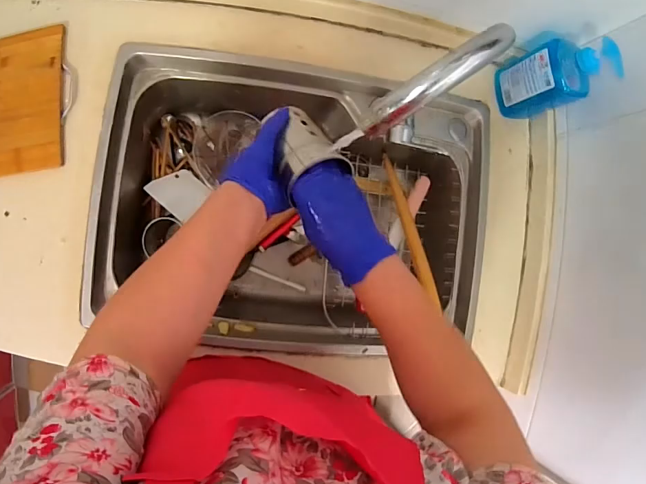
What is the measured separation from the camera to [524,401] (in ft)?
2.103

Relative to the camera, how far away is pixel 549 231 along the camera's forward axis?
653 mm

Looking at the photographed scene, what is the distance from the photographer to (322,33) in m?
0.617

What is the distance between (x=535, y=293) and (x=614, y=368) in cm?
21.2

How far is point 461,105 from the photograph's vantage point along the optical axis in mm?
667

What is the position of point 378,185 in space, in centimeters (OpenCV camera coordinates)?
(9.9, -9.9, 74.3)

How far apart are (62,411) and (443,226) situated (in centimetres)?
63.0

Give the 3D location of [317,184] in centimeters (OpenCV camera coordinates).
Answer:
(-0.5, -5.9, 43.3)

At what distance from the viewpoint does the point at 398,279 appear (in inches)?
16.08

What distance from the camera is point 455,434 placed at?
13.38 inches

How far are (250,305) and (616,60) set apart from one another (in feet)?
2.429

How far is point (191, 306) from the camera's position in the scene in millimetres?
352

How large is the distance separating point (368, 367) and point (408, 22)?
0.540m

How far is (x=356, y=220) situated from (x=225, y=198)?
0.136 meters

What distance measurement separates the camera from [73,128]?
527 millimetres

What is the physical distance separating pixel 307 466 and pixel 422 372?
159 mm

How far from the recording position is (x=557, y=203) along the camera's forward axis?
0.643 metres

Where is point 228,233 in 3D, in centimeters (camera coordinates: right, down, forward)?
(-8.9, -0.8, 39.6)
